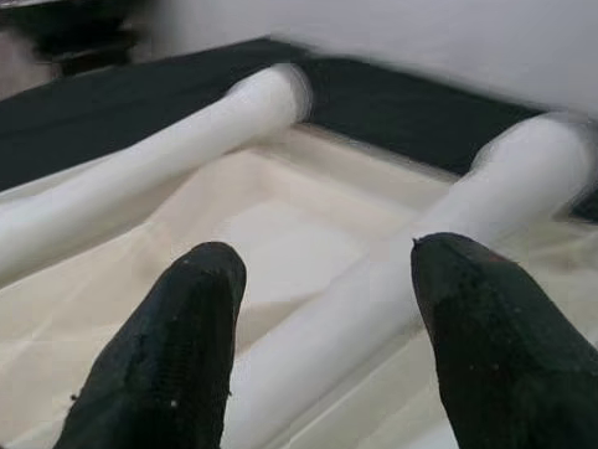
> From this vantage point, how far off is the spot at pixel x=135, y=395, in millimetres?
61 millimetres
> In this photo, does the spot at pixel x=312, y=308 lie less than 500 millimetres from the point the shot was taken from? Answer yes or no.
yes
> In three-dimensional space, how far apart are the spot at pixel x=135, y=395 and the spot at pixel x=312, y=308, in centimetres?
14.3 centimetres
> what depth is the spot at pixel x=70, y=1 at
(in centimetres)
96.5 centimetres
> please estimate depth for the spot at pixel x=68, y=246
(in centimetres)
30.3 centimetres
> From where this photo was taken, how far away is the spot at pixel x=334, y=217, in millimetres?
331 millimetres
